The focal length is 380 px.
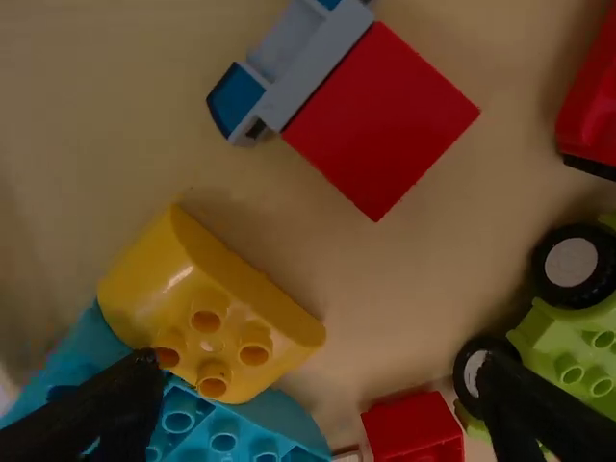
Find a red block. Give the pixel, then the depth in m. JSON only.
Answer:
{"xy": [381, 121], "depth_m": 0.083}

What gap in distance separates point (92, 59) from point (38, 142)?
1.05 inches

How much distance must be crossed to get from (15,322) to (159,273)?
5.7 centimetres

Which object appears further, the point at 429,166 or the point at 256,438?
the point at 256,438

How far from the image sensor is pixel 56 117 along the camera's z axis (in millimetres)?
97

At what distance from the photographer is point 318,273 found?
12.7cm

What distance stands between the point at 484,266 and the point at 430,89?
80mm

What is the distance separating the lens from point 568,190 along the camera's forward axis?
130mm

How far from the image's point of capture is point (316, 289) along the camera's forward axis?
0.423 feet

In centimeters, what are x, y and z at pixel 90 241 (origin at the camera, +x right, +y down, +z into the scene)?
(-6.7, 0.2, 11.0)

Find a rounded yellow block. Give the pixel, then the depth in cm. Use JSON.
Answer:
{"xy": [216, 278], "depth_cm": 9.9}

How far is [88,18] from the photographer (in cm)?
9.0

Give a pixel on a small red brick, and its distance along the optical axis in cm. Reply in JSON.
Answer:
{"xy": [414, 427], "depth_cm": 14.0}

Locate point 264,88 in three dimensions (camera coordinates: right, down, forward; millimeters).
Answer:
(-12, -34, 86)

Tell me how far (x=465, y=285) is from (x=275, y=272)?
70mm

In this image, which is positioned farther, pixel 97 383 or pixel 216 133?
pixel 216 133

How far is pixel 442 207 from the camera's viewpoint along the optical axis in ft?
0.410

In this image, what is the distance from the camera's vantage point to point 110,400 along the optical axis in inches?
2.86

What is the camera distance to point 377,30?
0.081 metres

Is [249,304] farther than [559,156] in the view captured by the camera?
No
